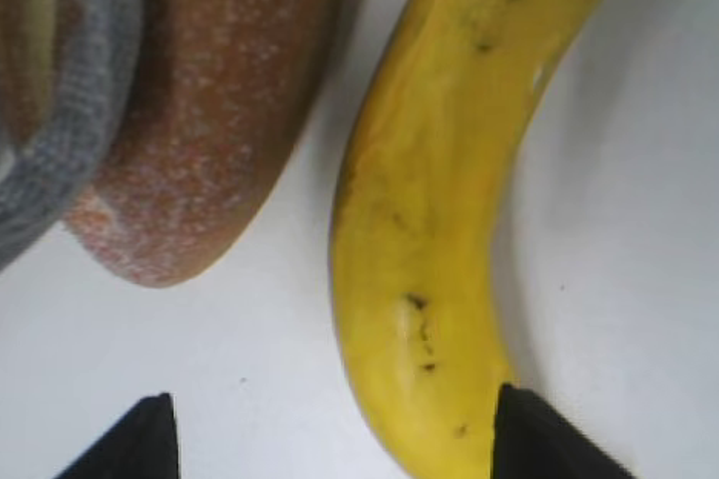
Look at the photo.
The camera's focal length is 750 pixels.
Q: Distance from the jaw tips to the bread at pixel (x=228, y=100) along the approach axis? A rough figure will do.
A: 5 cm
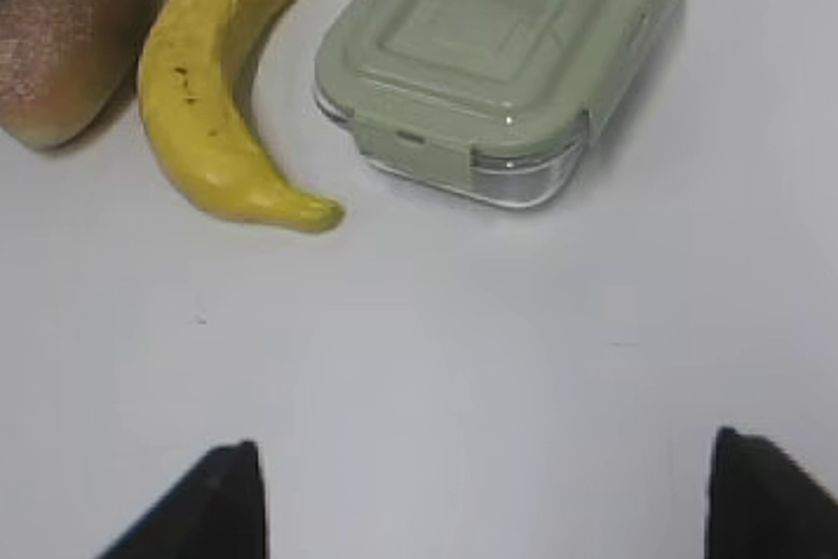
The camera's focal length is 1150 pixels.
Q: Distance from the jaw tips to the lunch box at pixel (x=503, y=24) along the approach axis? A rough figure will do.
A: 31 cm
